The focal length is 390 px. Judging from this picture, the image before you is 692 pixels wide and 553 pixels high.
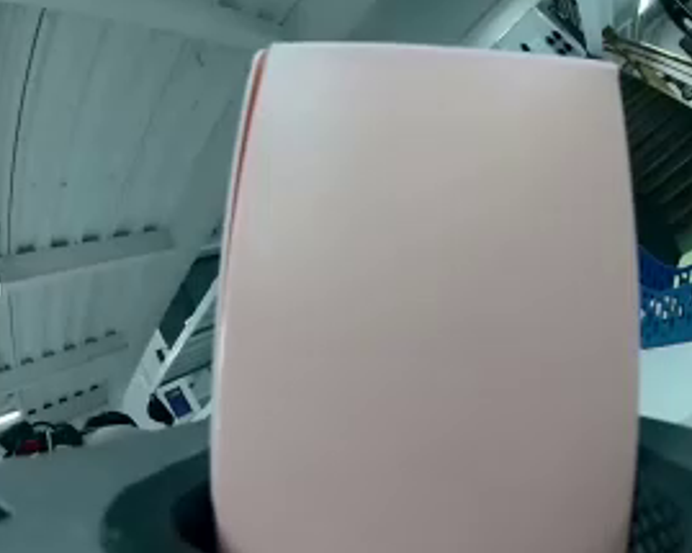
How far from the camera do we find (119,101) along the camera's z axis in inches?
72.67

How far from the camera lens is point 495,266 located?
0.06m

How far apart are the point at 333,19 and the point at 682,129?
373.5 centimetres

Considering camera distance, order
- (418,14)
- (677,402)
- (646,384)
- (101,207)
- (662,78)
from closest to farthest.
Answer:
1. (677,402)
2. (646,384)
3. (101,207)
4. (662,78)
5. (418,14)

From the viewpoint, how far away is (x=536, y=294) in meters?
0.06

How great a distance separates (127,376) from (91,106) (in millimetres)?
4235

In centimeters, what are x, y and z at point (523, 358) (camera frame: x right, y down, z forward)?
(2.9, 1.5, 6.1)

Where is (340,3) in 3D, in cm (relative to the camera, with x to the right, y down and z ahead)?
(-8.7, -141.5, 174.9)

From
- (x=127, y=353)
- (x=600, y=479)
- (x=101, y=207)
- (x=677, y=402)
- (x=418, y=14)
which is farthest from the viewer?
(x=418, y=14)

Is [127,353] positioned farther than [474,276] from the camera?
Yes

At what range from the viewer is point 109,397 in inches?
222.40

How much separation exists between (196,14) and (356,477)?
1956mm

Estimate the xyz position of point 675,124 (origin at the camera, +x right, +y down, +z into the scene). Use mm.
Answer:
(3493, -1534, 2977)

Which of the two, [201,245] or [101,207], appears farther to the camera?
[201,245]

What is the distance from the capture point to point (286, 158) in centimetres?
6.7

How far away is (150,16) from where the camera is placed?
133.6cm

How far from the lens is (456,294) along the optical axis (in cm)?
6.4

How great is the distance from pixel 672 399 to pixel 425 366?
0.71 metres

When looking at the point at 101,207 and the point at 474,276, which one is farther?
the point at 101,207

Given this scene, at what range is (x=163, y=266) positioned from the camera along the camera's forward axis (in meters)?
3.49

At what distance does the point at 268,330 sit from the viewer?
67 mm

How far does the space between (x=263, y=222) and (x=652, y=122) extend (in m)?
5.09

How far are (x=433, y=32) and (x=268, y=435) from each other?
836.3cm
